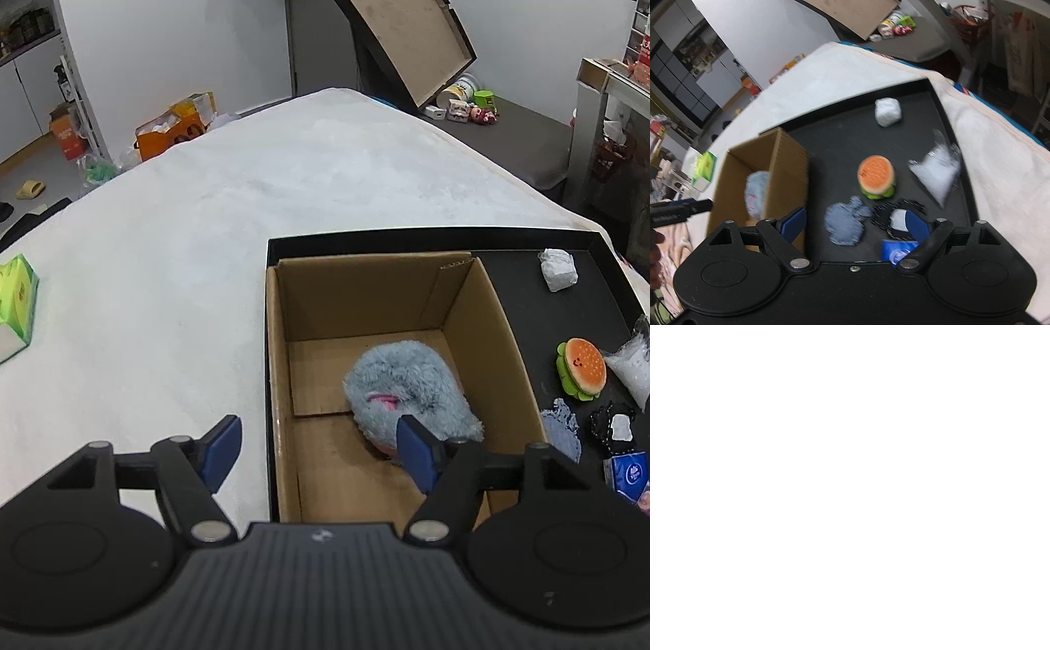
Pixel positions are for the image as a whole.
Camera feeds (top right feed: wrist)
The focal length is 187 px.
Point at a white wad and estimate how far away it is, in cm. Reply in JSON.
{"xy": [887, 112], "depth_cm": 30.5}
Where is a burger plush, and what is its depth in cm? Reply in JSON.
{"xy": [876, 176], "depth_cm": 25.2}
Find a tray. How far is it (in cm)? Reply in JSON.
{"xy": [840, 140], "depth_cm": 35.0}
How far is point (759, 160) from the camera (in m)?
0.34
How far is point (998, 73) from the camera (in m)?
0.50
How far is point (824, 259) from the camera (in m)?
0.25
